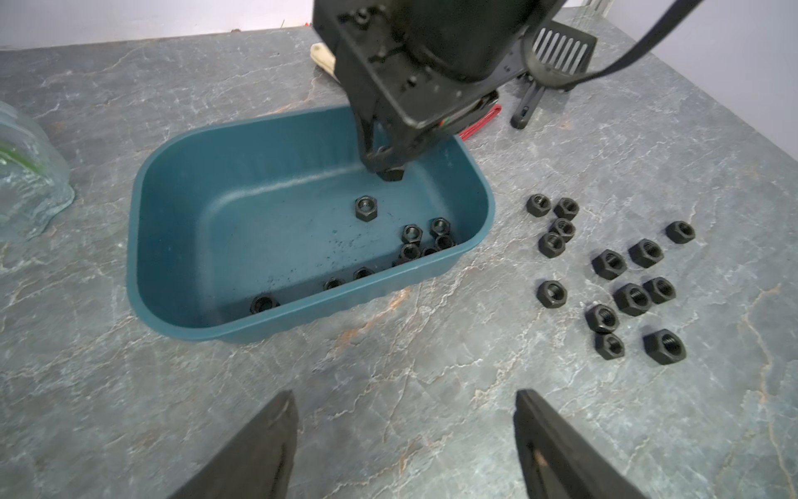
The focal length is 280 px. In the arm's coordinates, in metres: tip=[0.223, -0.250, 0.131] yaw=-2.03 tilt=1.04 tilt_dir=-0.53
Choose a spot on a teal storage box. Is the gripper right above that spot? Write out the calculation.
Teal storage box: at (245, 226)
Where the gripper would land: (382, 419)
Gap right in the image ≈ -0.130 m
Gap up in the image ≈ 0.143 m
Image right, in the arm's axes = (cos(yaw), sin(yaw)) = (cos(-2.03), sin(-2.03)) = (-0.443, -0.896)
Image up, in the arm's axes = (-sin(yaw), cos(yaw)) = (0.896, -0.443)
Move = gap right * image right + gap up * image up = -0.130 * (-0.443, -0.896) + 0.143 * (0.896, -0.443) = (0.186, 0.053) m
New position = tip + move = (0.223, -0.250) + (0.186, 0.053) = (0.409, -0.197) m
Length of the move = sqrt(0.186^2 + 0.053^2) = 0.193 m
Lined up (within 0.02 m)? 0.193 >= 0.02, so no
